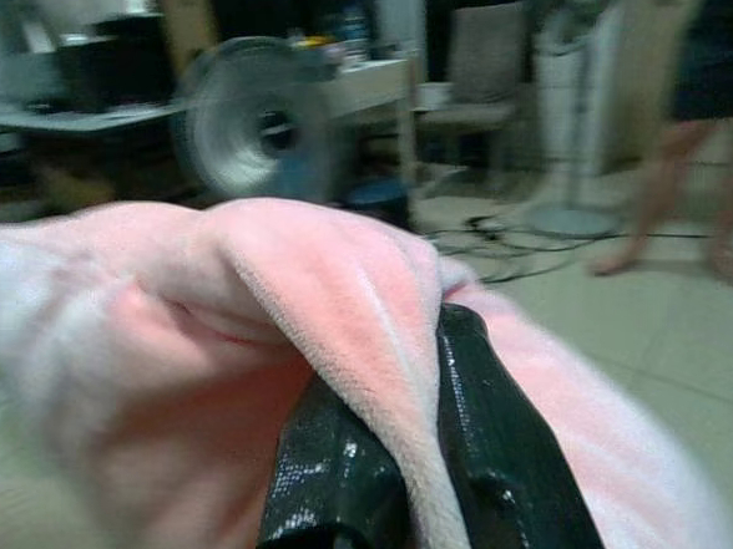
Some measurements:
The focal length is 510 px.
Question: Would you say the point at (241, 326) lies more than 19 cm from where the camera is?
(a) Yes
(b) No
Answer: b

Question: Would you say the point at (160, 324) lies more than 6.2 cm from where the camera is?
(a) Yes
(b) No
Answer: a

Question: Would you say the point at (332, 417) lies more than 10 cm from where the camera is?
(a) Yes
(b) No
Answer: b

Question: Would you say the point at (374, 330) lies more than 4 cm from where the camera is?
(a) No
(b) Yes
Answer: b

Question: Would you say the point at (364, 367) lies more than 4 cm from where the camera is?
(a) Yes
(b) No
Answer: a

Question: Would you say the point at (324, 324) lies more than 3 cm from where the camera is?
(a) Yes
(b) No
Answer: a

